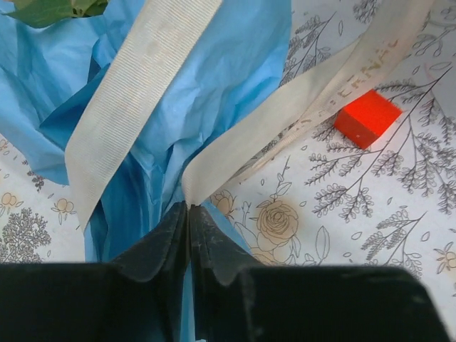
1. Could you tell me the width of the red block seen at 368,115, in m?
The width of the red block seen at 368,115 is 0.03 metres.
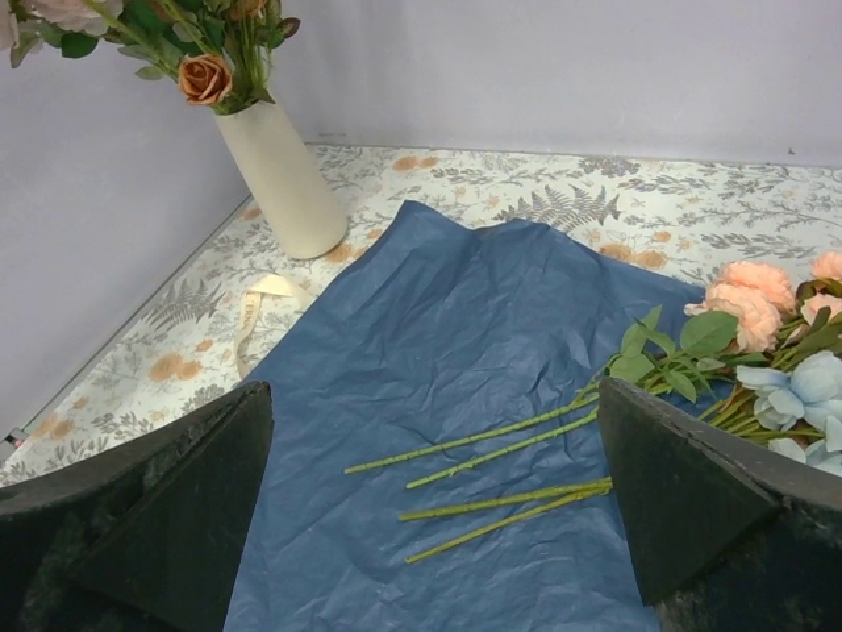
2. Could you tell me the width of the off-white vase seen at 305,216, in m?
The width of the off-white vase seen at 305,216 is 0.09 metres.
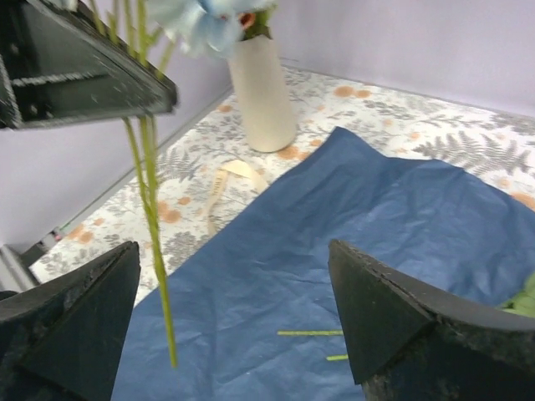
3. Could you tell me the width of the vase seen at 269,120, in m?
The width of the vase seen at 269,120 is 0.09 metres.
